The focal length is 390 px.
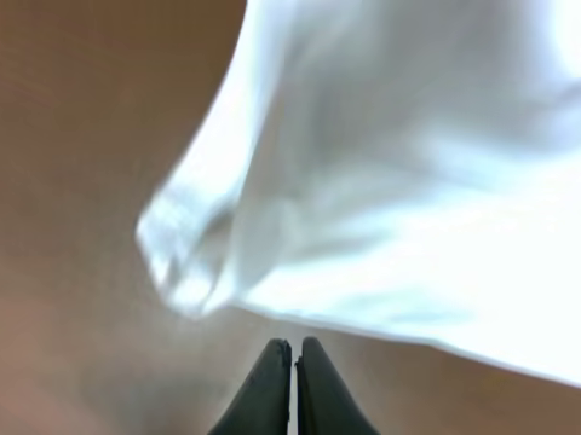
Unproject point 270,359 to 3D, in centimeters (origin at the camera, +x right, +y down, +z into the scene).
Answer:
(-0.4, 2.9, 8.0)

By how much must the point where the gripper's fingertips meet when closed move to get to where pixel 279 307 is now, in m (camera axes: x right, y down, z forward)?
(-0.003, 0.006, 0.077)

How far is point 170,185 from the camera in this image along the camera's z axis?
16.2 centimetres

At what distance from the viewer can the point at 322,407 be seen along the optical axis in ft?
0.202

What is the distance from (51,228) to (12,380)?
0.080 meters

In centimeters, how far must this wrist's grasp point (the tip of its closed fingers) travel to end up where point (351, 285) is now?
7.9

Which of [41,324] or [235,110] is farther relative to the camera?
[41,324]

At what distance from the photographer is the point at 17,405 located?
0.187m

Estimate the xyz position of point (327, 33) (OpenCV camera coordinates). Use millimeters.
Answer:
(14, -69, 147)

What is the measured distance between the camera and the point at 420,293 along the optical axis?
169mm

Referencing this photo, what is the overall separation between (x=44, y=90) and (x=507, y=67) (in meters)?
0.181

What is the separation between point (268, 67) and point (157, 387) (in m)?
0.151

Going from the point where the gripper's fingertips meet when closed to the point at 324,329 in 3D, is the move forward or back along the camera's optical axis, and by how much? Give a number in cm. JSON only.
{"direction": "forward", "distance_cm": 7.9}

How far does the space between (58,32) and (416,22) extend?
13.7 centimetres

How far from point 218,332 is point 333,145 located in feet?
0.316

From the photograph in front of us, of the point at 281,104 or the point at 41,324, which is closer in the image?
the point at 281,104

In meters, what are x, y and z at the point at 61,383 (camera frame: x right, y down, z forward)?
(-0.109, 0.079, 0.184)

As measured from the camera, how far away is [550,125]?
0.152 metres

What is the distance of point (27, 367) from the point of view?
7.18 inches

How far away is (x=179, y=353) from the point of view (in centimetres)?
17.9

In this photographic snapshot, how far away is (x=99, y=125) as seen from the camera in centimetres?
15.8

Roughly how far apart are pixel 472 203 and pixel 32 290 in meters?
0.194

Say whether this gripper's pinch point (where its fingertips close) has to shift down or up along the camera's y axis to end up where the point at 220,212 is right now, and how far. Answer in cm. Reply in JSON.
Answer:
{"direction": "up", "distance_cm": 3.6}

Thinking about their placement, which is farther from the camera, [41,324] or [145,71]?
[41,324]

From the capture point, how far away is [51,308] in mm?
176
